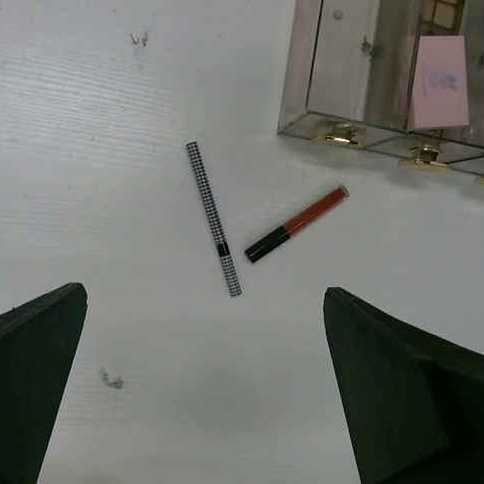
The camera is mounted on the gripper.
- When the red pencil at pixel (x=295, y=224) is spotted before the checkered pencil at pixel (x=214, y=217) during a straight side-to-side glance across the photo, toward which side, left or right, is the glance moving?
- left
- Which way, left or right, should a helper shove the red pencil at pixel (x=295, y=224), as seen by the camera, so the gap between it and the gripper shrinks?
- left
